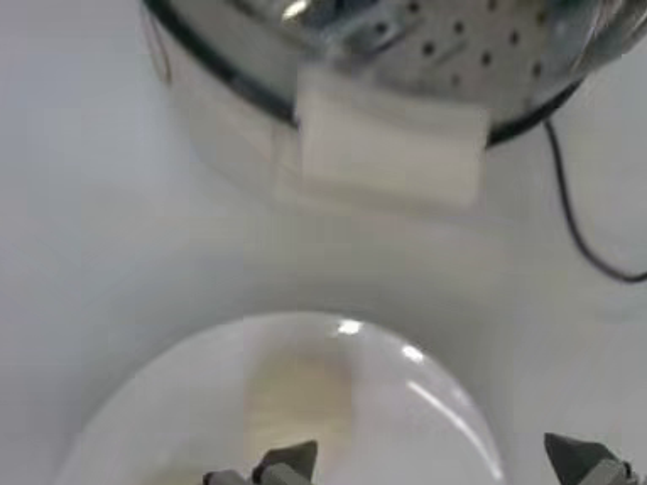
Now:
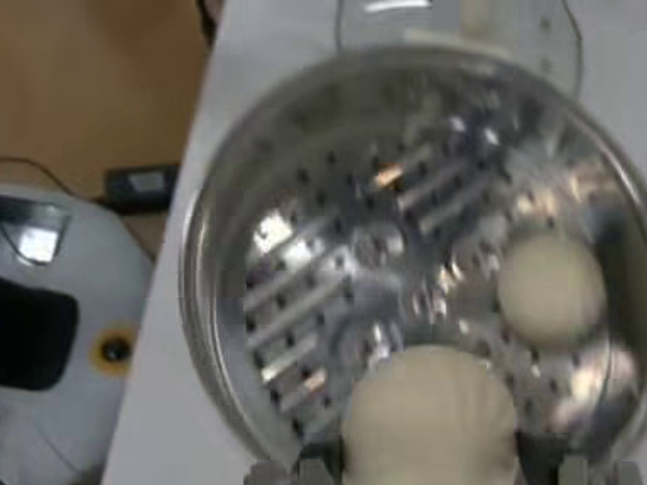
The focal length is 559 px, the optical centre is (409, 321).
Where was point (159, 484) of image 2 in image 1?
[44, 187]
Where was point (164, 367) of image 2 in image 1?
[38, 44]
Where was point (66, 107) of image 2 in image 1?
out of view
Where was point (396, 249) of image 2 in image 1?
out of view
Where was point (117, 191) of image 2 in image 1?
out of view
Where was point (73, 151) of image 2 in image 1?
out of view
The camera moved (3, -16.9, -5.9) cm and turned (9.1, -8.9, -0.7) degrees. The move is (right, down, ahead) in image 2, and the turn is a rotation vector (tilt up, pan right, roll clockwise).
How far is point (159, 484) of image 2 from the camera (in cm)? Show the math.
Same point in image 1: (44, 187)
Lens distortion: small
Corrected for the turn = (44, 187) rotated by (-9.1, 8.9, 0.7) degrees = (165, 282)
Shift in y = 282 − 484 = -202 px
Pixels from centre = 282 − 321 = -39 px
Depth = (focal length × move down − pixels from centre × move ahead) / shift = (559 × (-16.9) − (-39) × (-5.9)) / (-202) = (-9447.1 − 230.1) / (-202) = -9677.2 / (-202) = 47.9 cm
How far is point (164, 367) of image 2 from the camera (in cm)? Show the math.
Same point in image 1: (38, 44)
Lens distortion: small
Corrected for the turn = (38, 44) rotated by (-9.1, 8.9, 0.7) degrees = (172, 161)
Shift in y = 161 − 367 = -206 px
Pixels from centre = 161 − 321 = -160 px
Depth = (focal length × move down − pixels from centre × move ahead) / shift = (559 × (-16.9) − (-160) × (-5.9)) / (-206) = (-9447.1 − 944) / (-206) = -10391.1 / (-206) = 50.4 cm
